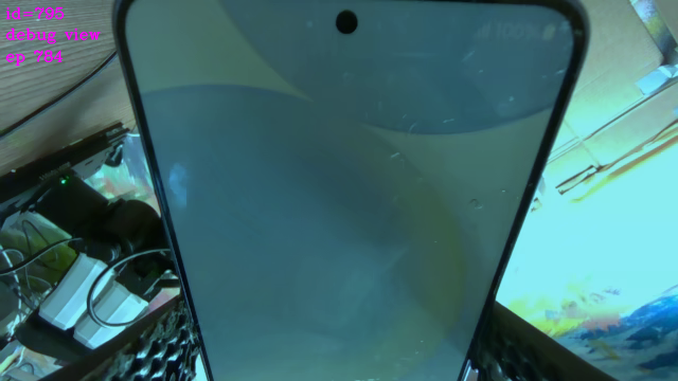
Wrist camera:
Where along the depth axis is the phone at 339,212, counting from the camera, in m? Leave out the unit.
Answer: 0.069
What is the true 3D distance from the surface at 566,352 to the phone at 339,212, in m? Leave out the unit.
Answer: 0.051
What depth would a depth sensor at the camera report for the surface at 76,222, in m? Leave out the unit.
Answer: 0.426
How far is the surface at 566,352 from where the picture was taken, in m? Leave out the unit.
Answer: 0.064
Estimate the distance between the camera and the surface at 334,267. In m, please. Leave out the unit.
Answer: 0.077
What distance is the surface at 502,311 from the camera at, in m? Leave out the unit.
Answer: 0.082
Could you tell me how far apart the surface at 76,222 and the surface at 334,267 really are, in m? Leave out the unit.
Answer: 0.480
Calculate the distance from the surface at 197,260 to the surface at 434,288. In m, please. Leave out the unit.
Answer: 0.054
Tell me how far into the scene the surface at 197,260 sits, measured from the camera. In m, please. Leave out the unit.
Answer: 0.078
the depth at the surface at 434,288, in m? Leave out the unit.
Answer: 0.078
